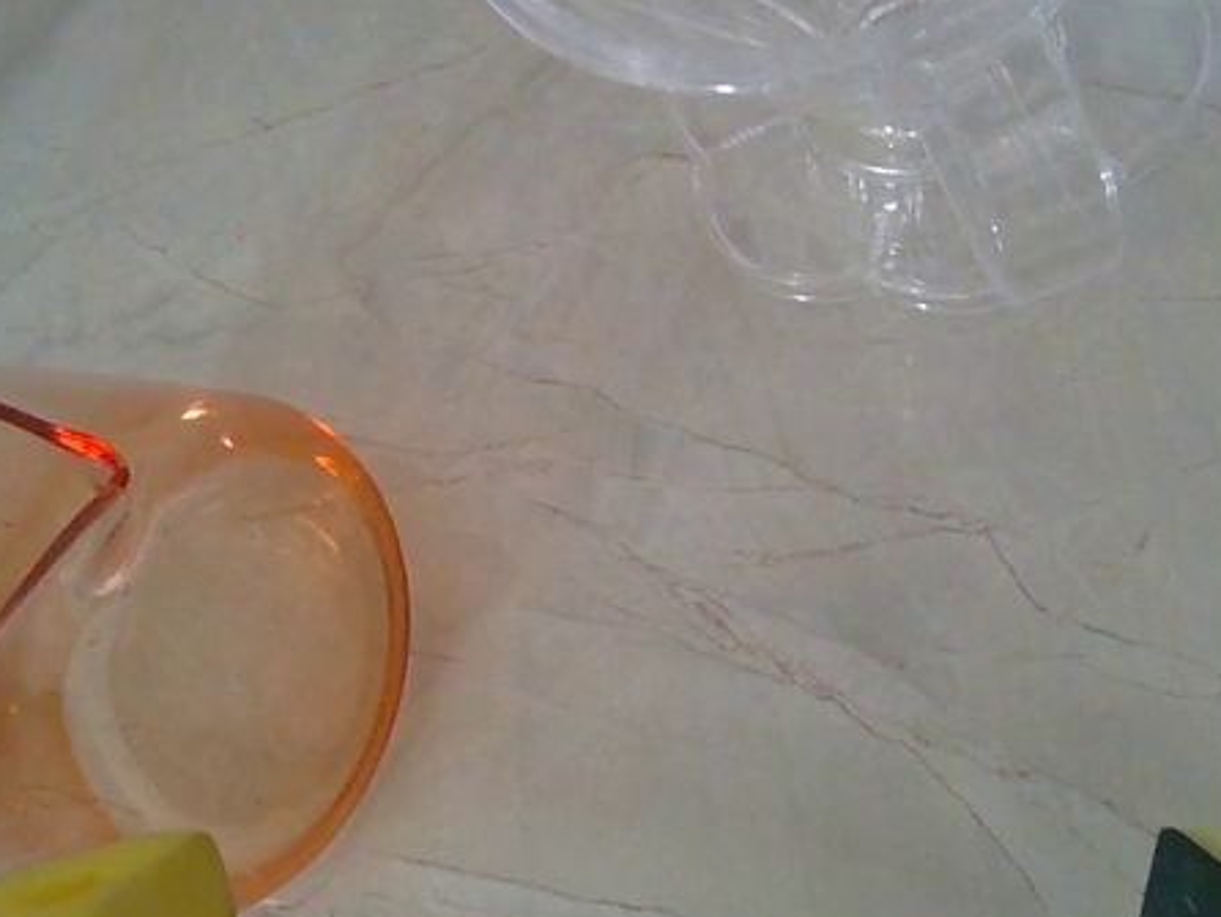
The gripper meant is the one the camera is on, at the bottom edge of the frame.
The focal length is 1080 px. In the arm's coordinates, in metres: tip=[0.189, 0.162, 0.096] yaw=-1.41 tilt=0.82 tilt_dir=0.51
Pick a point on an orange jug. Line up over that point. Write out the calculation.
Orange jug: at (110, 641)
Going straight down, the gripper lands at: (874, 852)
Offset right in the image ~ -0.167 m
Offset up in the image ~ 0.043 m
Image right, in the arm's axes = (cos(yaw), sin(yaw)) = (cos(-1.41), sin(-1.41)) = (0.160, -0.987)
Image up, in the arm's axes = (-sin(yaw), cos(yaw)) = (0.987, 0.160)
Move = offset right * image right + offset up * image up = -0.167 * (0.160, -0.987) + 0.043 * (0.987, 0.160) = (0.016, 0.172) m
Target = tip + move = (0.189, 0.162) + (0.016, 0.172) = (0.205, 0.334) m
Length of the move = sqrt(0.016**2 + 0.172**2) = 0.173 m
Lined up to begin with (within 0.02 m)? 0.173 >= 0.02, so no
